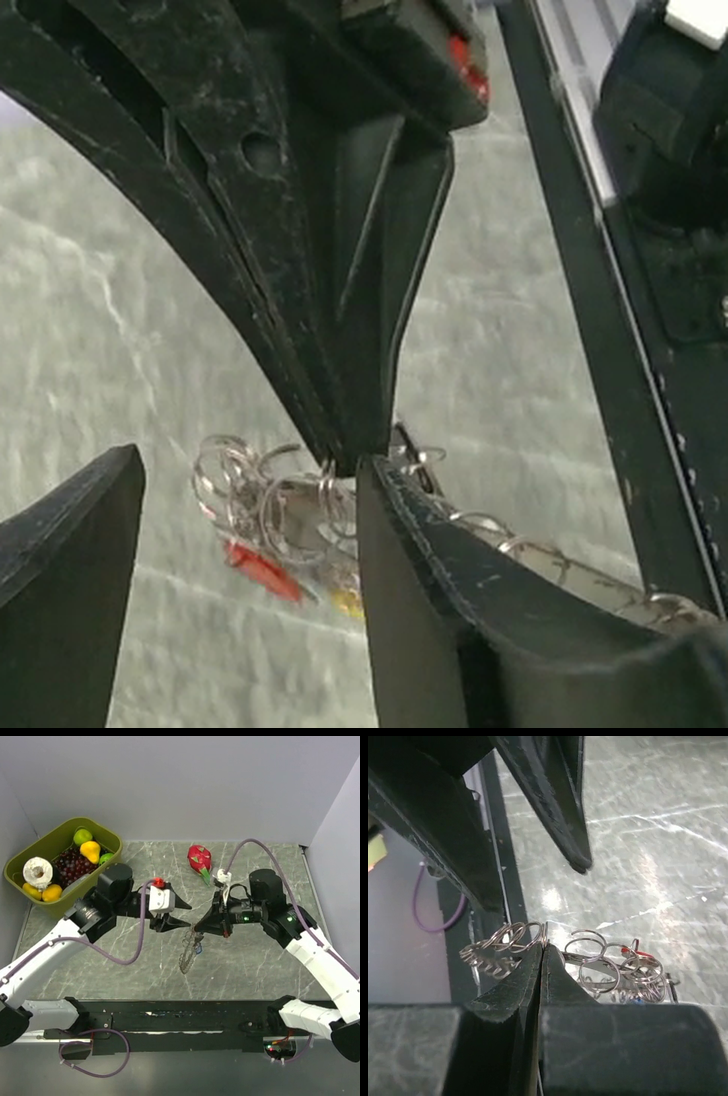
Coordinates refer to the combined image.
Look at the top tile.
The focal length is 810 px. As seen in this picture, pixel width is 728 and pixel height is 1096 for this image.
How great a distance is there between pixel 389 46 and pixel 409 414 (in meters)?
0.36

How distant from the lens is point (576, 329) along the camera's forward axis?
50.8 cm

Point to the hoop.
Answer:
(560, 572)

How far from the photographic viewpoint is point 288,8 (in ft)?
0.44

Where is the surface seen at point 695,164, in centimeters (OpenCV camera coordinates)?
(17.1, -10.4, 43.6)

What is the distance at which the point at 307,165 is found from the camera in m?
0.16

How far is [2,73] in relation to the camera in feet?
0.43

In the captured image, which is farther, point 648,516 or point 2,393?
point 2,393

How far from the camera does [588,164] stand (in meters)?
0.57

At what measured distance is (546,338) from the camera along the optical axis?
1.671 ft

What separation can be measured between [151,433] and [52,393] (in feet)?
0.29

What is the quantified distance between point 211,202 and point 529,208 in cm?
43.7

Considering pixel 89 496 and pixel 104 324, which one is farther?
pixel 104 324

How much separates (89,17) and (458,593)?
0.10 metres

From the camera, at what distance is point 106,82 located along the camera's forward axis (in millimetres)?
134

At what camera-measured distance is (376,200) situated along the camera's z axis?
0.568 ft

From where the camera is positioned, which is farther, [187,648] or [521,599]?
[187,648]

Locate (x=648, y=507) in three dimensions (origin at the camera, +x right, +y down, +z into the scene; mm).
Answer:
(153, 78, 452)
